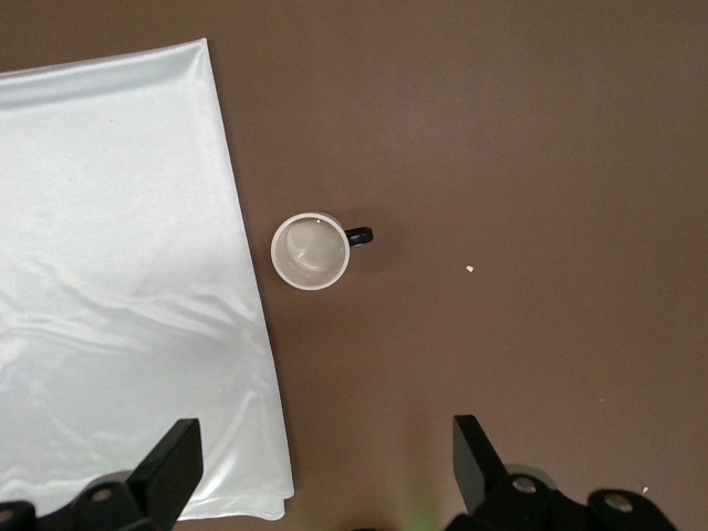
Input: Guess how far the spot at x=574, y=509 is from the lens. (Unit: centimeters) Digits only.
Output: 10.2
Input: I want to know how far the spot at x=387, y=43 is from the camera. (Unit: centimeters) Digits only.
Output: 55.3
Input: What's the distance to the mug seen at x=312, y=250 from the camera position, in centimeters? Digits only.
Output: 60.6
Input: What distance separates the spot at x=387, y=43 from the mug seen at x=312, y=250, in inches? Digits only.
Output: 11.5
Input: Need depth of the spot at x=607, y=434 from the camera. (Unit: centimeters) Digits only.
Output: 66.4
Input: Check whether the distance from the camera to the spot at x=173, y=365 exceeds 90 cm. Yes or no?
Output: No.
